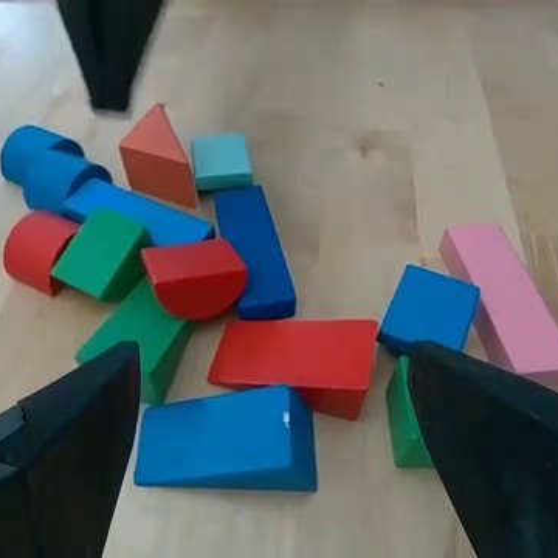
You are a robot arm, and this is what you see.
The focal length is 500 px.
1. Would the horizontal pixel coordinate of the centre be smaller than that of the long pink block located at (521, 335)?
yes
2. Were the wrist camera rolled upside down about its lens axis, would the green block located at (138, 323) show up to the right or left of the red block located at (310, 355)?
right
3. Which word, right or left, makes 'the long pink block located at (521, 335) is not to the ___ of the gripper' true from the camera's view?
left
4. If I flick the green block located at (138, 323) sideways toward whichever left-or-right border of the image is closest, does it go left or right?
left
